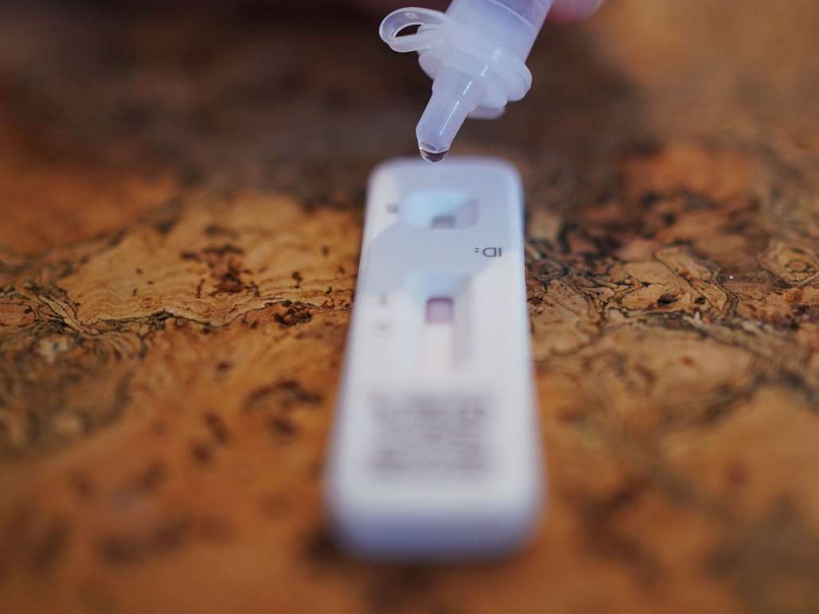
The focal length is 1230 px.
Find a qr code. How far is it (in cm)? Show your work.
Location: (430, 435)
Opposite edges: (376, 434), (485, 435)
Span in the image = √((485 - 376)² + (435 - 434)²) = 109 px
Physical span ≈ 1.1 cm
Distance from the camera = focal length × physical span / span in the image = 1230 × 1.1 / 109 = 12.4 cm
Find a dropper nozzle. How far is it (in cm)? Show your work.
Location: (446, 113)
Opposite edges: (425, 159), (462, 74)
Span in the image = √((462 - 425)² + (159 - 74)²) = 93 px
Physical span ≈ 1.1 cm
Distance from the camera = focal length × physical span / span in the image = 1230 × 1.1 / 93 = 14.5 cm
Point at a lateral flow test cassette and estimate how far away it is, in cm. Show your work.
Location: (438, 371)
Opposite edges: (427, 556), (450, 161)
Span in the image = √((450 - 427)² + (556 - 161)²) = 396 px
Physical span ≈ 4.3 cm
Distance from the camera = focal length × physical span / span in the image = 1230 × 4.3 / 396 = 13.4 cm
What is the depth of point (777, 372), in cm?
14.2
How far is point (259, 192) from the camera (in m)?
0.175
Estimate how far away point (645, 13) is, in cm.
22.1
